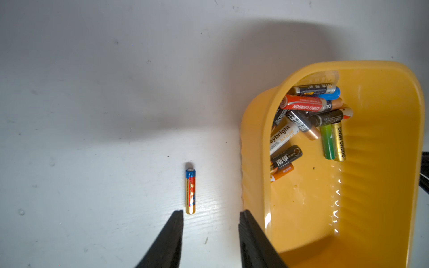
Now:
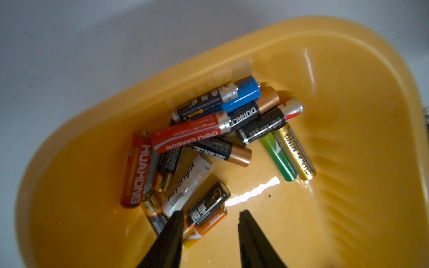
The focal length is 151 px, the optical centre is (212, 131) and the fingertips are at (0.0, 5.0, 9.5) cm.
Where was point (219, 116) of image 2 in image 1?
[322, 100]
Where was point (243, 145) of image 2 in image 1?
[316, 126]
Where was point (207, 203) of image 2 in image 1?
[289, 155]
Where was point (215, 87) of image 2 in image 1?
[324, 82]
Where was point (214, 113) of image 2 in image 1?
[318, 97]
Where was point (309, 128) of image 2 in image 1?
[347, 130]
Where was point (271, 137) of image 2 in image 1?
[329, 127]
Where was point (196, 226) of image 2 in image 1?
[276, 170]
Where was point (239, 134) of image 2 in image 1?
[317, 117]
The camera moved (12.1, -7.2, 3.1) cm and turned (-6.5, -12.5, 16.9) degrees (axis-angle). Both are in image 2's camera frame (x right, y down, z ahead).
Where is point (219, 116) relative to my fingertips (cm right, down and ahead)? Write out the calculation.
In image 1: (322, 100)
Lens distortion: small
Corrected for the turn = (322, 100) rotated by (6.5, 12.5, -16.9) degrees = (368, 28)
Parallax in x = 368 - 219 = 149 px
Pixels from centre = 368 - 212 = 156 px
Depth = (focal length * move right - pixels from centre * move ahead) / parallax = (151 * 12.1 - 156 * 3.1) / 149 = (1827.1 - 483.6) / 149 = 1343.5 / 149 = 9.0 cm
Right of the camera = (x - centre x) * depth / focal length = (219 - 212) * 9.0 / 151 = 0.4 cm
Down from the camera = (y - centre y) * depth / focal length = (116 - 131) * 9.0 / 151 = -0.9 cm
Offset = (right, down, depth) - fingertips = (0.4, -0.9, 9.0) - (0.0, 5.0, 9.5) = (0.4, -5.9, -0.5) cm
Between the fingers? no
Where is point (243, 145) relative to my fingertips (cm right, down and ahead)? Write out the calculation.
In image 1: (316, 126)
Lens distortion: small
Corrected for the turn = (316, 126) rotated by (6.5, 12.5, -16.9) degrees = (367, 63)
Parallax in x = 367 - 243 = 124 px
Pixels from centre = 367 - 212 = 155 px
Depth = (focal length * move right - pixels from centre * move ahead) / parallax = (151 * 12.1 - 155 * 3.1) / 124 = (1827.1 - 480.5) / 124 = 1346.6 / 124 = 10.9 cm
Right of the camera = (x - centre x) * depth / focal length = (243 - 212) * 10.9 / 151 = 2.2 cm
Down from the camera = (y - centre y) * depth / focal length = (145 - 131) * 10.9 / 151 = 1.0 cm
Offset = (right, down, depth) - fingertips = (2.2, 1.0, 10.9) - (0.0, 5.0, 9.5) = (2.2, -4.0, 1.4) cm
Between the fingers? no
